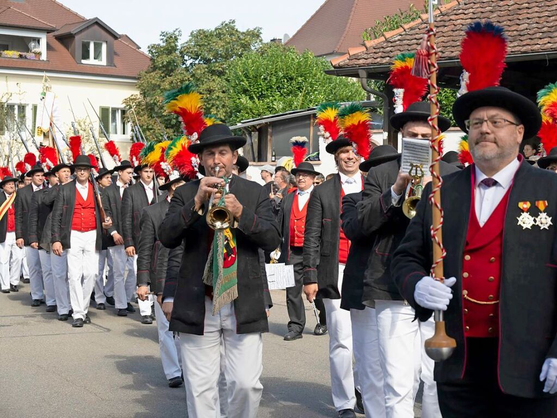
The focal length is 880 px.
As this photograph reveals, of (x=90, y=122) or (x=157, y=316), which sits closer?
(x=157, y=316)

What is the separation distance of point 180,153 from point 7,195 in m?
13.1

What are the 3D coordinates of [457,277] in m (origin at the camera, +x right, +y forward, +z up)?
(0.77, 3.78, -0.29)

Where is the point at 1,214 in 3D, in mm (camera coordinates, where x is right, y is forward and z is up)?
(-3797, 12125, -78)

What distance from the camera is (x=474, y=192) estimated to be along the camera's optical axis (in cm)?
389

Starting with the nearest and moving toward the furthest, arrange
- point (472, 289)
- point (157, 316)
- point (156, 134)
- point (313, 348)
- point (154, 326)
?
point (472, 289), point (157, 316), point (313, 348), point (154, 326), point (156, 134)

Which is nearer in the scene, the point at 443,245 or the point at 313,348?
the point at 443,245

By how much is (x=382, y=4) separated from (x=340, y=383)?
2392 inches

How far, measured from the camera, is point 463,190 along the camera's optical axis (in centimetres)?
391

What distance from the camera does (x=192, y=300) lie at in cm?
555

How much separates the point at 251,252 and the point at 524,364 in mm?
2469

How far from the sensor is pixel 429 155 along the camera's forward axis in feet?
16.1

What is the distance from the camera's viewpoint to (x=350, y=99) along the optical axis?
44812mm

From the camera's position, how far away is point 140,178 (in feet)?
42.7

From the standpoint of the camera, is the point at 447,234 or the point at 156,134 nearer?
the point at 447,234

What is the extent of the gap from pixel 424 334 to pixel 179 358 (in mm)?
3481

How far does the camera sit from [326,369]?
9.04 m

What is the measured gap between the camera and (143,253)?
30.4ft

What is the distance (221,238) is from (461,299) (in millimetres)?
2013

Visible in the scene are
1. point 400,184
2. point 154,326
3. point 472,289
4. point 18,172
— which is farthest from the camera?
point 18,172

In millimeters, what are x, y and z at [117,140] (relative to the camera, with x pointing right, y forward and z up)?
(-9818, 53875, 4189)

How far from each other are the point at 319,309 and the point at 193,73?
3667 centimetres

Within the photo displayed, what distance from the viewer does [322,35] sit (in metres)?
64.5
